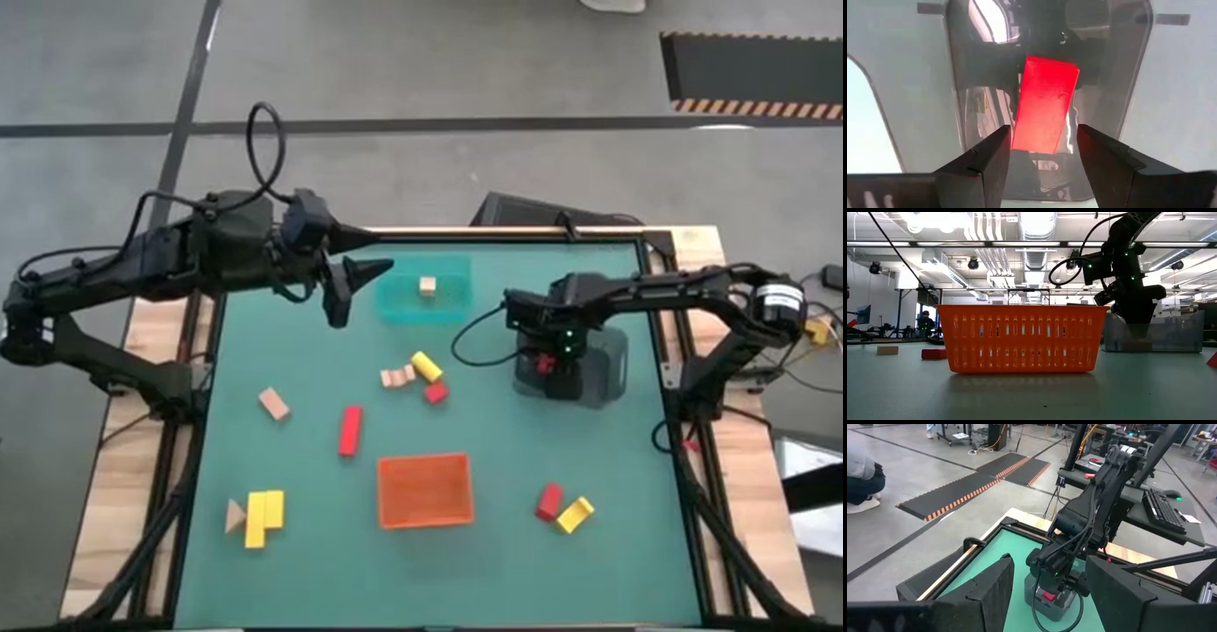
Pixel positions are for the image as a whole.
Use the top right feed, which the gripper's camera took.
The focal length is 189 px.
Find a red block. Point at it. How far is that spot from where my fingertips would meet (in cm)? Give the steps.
Where the fingertips would meet: pixel (1049, 135), depth ≈ 10.9 cm
Red block: pixel (1044, 105), depth ≈ 11.3 cm
Ahead = object depth - fingertip depth = 11.3 - 10.9 = 0.4 cm
Right of the fingertips ≈ -0.2 cm
Down from the fingertips ≈ -1.7 cm
Total distance = √(ahead² + right² + down²) = √(0.4² + (-0.2)² + (-1.7)²) = 1.8 cm
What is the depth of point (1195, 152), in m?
0.15
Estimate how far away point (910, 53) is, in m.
0.12
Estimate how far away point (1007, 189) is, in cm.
16.9
